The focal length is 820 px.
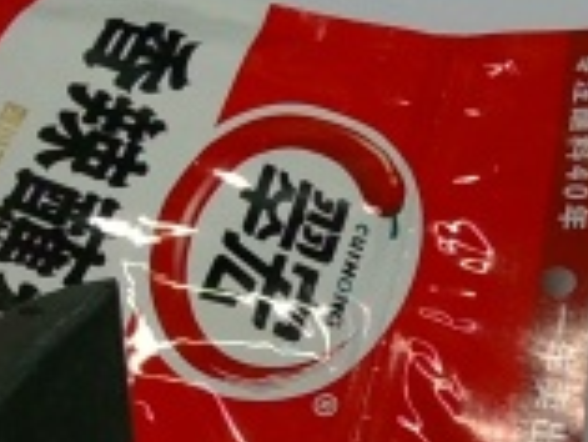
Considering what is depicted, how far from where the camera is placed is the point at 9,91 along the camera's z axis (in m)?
0.213

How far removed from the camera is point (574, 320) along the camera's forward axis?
174 millimetres

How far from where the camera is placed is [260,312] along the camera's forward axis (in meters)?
0.187

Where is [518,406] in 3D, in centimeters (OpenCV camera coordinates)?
(4.8, 3.9, 16.6)

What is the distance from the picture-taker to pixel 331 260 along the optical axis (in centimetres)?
19.4

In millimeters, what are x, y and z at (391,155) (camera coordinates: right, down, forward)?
(26, -17, 212)

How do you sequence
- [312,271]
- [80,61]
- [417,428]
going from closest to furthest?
[417,428] → [312,271] → [80,61]

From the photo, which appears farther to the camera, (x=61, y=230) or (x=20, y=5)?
(x=20, y=5)

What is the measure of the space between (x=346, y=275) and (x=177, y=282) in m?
0.039

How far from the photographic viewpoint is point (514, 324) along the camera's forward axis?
0.178 metres

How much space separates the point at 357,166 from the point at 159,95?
55 millimetres

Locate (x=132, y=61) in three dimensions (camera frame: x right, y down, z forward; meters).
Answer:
(-0.041, -0.041, 0.222)

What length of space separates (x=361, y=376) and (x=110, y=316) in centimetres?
9.5

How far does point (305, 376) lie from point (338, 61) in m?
0.095

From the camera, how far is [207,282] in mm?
191

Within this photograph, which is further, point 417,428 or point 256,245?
point 256,245

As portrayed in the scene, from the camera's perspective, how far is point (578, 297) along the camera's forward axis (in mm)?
176

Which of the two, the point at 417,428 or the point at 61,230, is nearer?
the point at 417,428

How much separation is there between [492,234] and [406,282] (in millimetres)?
24

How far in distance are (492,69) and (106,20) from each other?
0.346 feet

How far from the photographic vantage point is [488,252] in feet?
0.622

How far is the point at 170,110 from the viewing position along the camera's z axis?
21.8 centimetres

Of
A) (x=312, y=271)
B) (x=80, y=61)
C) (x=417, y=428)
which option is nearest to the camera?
(x=417, y=428)
